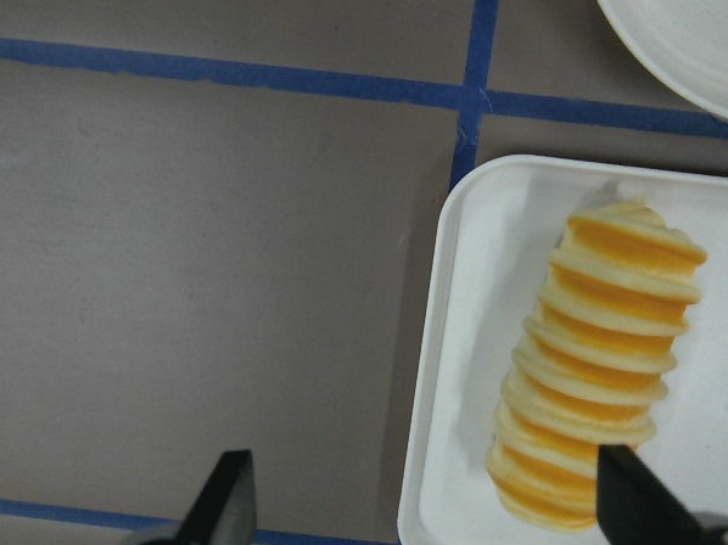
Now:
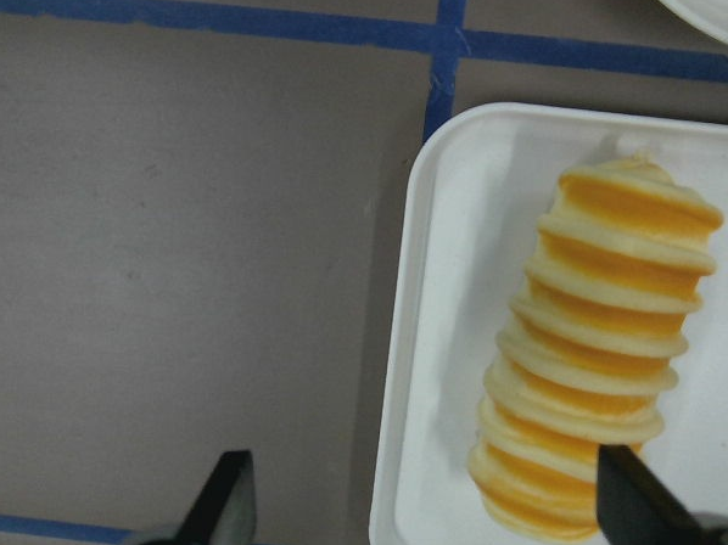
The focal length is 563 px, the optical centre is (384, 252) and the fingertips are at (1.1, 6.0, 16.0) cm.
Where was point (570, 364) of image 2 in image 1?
[577, 378]
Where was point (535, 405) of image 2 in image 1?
[546, 413]
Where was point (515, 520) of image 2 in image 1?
[527, 511]
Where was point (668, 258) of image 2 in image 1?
[660, 290]
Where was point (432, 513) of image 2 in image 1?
[452, 506]
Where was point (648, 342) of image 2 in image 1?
[642, 360]
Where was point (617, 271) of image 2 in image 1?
[617, 301]
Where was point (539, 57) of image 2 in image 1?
[552, 114]
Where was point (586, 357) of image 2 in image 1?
[590, 372]
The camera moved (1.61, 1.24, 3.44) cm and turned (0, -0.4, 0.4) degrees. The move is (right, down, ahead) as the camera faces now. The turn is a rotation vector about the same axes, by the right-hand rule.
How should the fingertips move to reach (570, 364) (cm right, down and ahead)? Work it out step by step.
In image 1: (577, 378)
Lens distortion: small
Without the rotation = (577, 378) rotated by (0, 0.4, -0.4) degrees = (582, 377)
Shift in y = 377 - 364 = 13 px
Pixels from centre = 377 - 252 = 125 px
Depth = (focal length · move down - pixels from centre · move ahead) / shift = (563 · 1.24 - 125 · 3.44) / 13 = (698.12 - 430) / 13 = 268.12 / 13 = 20.6 cm
Right of the camera = (x - centre x) · depth / focal length = (570 - 384) · 20.6 / 563 = 6.8 cm
Down from the camera = (y - centre y) · depth / focal length = (364 - 252) · 20.6 / 563 = 4.1 cm
From the fingertips = (right, down, depth) - fingertips = (6.8, 4.1, 20.6) - (1.1, 6.0, 16.0) = (5.7, -1.9, 4.6) cm
Between the fingers? no
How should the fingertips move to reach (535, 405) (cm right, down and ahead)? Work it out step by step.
In image 1: (546, 413)
Lens distortion: small
Without the rotation = (546, 413) rotated by (0, 0.4, -0.4) degrees = (551, 412)
Shift in x = 551 - 535 = 16 px
Pixels from centre = 551 - 384 = 167 px
Depth = (focal length · move right - pixels from centre · move ahead) / shift = (563 · 1.61 - 167 · 3.44) / 16 = (906.43 - 574.48) / 16 = 331.95 / 16 = 20.7 cm
Right of the camera = (x - centre x) · depth / focal length = (535 - 384) · 20.7 / 563 = 5.6 cm
Down from the camera = (y - centre y) · depth / focal length = (405 - 252) · 20.7 / 563 = 5.6 cm
From the fingertips = (right, down, depth) - fingertips = (5.6, 5.6, 20.7) - (1.1, 6.0, 16.0) = (4.5, -0.4, 4.7) cm
Between the fingers? no
